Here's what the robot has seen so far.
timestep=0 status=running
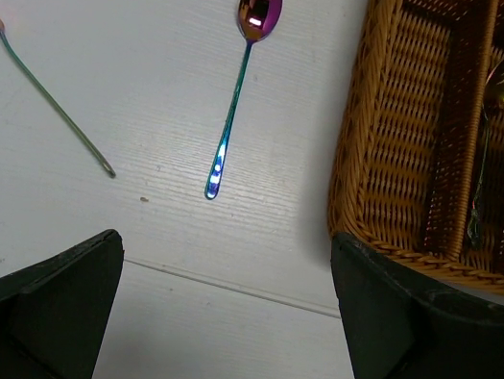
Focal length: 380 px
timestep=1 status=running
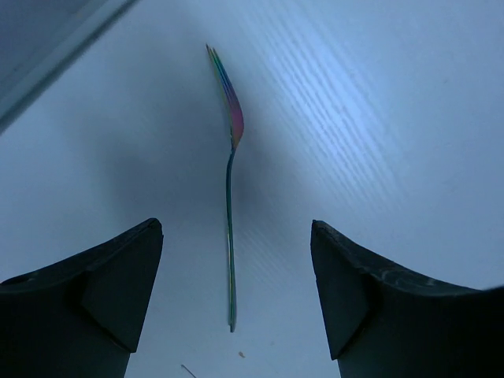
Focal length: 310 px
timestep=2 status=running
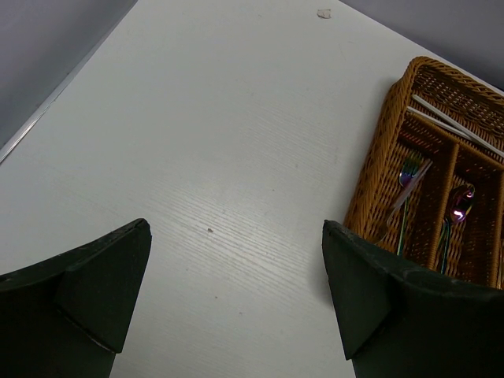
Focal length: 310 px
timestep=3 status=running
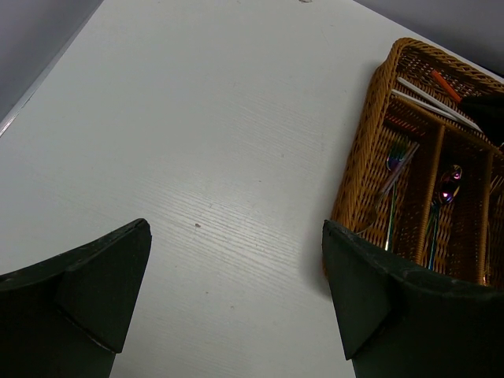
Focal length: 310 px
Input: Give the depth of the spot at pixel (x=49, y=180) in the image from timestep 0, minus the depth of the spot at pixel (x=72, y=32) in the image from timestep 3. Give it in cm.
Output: -13.5 cm.
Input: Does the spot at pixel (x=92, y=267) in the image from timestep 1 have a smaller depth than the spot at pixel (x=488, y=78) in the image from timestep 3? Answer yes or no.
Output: Yes.
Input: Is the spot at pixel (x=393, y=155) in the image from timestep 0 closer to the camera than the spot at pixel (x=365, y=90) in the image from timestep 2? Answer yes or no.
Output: Yes.
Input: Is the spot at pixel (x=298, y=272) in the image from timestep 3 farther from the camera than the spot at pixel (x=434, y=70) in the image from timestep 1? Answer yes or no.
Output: Yes.
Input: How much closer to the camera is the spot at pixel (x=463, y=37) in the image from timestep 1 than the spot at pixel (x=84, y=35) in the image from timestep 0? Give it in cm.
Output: 14.9 cm.
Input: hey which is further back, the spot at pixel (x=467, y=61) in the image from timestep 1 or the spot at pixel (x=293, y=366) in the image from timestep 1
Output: The spot at pixel (x=293, y=366) in the image from timestep 1.
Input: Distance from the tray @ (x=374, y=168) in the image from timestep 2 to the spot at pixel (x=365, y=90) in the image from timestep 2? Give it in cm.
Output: About 17.9 cm.
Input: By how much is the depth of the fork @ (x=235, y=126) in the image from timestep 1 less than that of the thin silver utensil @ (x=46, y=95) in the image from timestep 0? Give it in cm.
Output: 11.2 cm.
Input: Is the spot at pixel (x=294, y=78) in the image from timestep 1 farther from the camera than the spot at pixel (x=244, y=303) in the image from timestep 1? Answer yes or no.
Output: No.
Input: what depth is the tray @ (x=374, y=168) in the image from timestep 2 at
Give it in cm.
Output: About 40.2 cm.
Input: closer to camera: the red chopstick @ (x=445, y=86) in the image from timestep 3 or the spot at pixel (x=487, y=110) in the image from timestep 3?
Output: The spot at pixel (x=487, y=110) in the image from timestep 3.
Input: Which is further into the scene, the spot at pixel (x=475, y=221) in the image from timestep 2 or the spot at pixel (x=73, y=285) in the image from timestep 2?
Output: The spot at pixel (x=475, y=221) in the image from timestep 2.
